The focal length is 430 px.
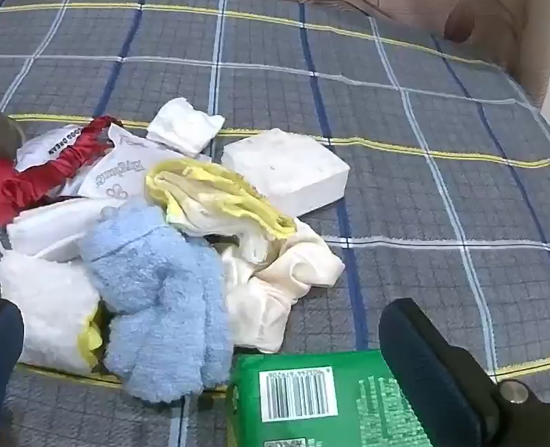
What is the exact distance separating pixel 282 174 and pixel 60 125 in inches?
8.02

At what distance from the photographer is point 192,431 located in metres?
0.21

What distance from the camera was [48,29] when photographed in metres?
0.42

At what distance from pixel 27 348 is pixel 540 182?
47.2 cm

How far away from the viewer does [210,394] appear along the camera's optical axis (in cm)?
22.2

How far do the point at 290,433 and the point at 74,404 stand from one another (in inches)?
4.82

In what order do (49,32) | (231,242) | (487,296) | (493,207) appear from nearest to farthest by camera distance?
(231,242), (487,296), (493,207), (49,32)

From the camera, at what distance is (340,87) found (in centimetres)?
43.4

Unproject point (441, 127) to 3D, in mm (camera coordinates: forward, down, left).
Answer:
(423, -97, -181)

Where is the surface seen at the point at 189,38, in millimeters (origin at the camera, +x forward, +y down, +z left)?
(446, -211, 94)

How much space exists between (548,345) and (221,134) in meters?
0.33

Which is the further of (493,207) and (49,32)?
(49,32)

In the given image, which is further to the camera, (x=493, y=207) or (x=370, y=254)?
(x=493, y=207)

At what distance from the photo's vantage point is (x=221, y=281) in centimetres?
22.4

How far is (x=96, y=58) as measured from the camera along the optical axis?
1.320 ft

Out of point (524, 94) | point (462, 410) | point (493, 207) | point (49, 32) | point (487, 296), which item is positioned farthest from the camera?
point (524, 94)

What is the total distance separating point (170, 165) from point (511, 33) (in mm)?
612

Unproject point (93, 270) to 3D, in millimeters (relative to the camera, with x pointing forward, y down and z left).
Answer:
(197, 25, 89)

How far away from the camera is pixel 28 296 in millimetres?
184

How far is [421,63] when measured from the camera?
509mm

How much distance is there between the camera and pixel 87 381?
210 mm

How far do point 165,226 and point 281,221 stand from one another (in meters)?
0.07

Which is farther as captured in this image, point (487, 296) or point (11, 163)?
point (487, 296)
